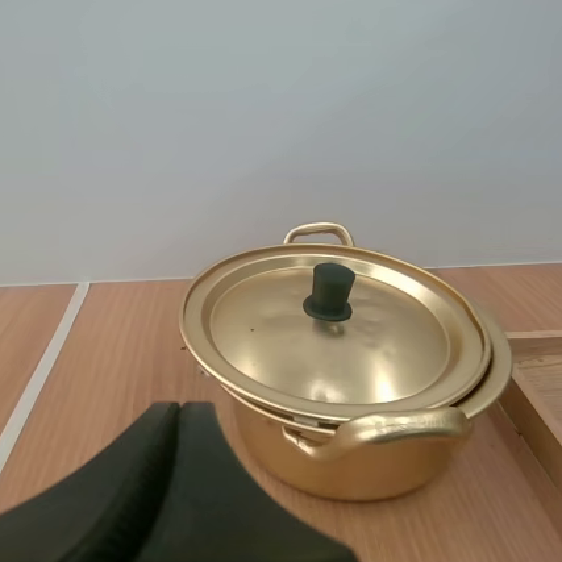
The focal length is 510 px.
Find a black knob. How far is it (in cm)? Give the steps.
Location: (329, 291)
Edges: (326, 323), (331, 262)
Apparent size = sqrt((331 - 326)^2 + (323 - 262)^2) = 61 px
Real size ≈ 3.4 cm
Depth = focal length * real size / apparent size = 510 * 3.4 / 61 = 28.4 cm
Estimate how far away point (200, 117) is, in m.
0.428
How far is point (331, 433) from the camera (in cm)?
21.6
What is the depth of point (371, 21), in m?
0.393
